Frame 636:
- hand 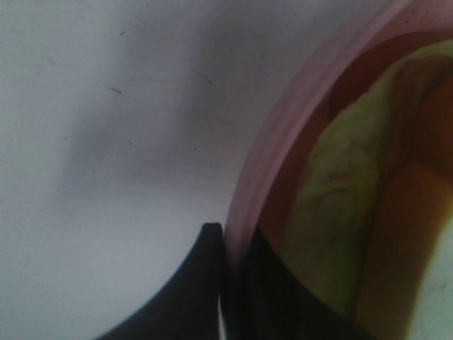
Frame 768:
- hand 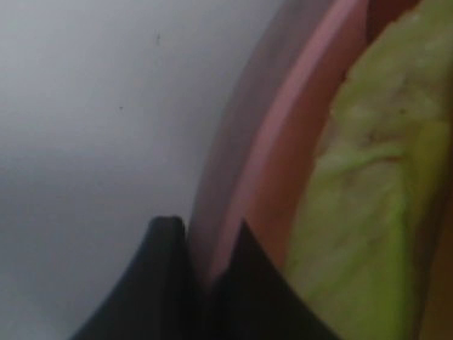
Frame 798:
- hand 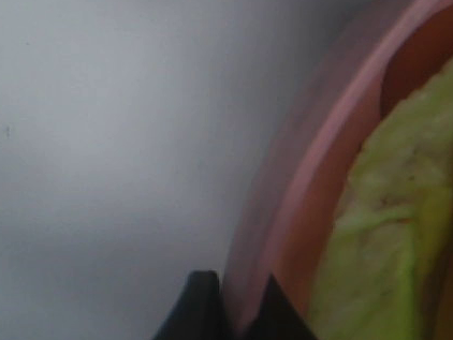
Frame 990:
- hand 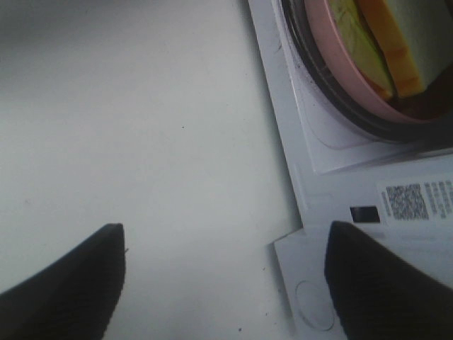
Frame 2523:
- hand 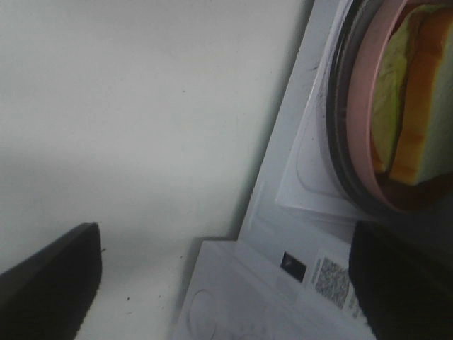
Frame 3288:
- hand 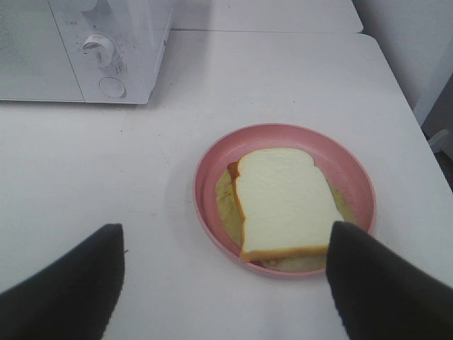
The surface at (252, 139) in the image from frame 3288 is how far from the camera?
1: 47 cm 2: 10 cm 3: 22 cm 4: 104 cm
1
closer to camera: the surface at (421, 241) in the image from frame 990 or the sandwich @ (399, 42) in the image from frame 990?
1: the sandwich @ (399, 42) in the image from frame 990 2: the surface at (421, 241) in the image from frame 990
2
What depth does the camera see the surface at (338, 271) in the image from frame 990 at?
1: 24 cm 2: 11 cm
2
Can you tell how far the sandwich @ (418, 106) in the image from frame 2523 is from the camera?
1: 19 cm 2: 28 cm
2
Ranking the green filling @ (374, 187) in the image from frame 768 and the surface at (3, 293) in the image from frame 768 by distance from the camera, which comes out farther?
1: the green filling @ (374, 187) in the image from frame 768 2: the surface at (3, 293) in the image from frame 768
2
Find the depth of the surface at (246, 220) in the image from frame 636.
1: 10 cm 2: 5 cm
1
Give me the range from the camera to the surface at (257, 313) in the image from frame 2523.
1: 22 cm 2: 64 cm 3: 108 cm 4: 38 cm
1
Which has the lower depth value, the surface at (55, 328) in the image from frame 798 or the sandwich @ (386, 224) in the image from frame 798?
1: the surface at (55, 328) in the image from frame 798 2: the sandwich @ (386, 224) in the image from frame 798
2
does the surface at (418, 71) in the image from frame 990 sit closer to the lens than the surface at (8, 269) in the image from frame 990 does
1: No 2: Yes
1
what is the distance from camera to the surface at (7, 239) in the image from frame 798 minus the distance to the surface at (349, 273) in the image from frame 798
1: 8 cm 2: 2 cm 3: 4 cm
1
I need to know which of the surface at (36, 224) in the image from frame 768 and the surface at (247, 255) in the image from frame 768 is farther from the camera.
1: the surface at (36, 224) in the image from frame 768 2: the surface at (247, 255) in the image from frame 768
1
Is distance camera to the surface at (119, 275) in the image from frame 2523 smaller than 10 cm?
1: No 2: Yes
1
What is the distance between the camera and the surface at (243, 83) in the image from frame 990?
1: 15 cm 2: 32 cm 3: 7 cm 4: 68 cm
2
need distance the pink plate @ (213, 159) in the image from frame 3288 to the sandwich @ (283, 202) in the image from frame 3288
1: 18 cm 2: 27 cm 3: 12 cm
3
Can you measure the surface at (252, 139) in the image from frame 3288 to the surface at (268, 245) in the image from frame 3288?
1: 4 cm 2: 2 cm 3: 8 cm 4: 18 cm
4
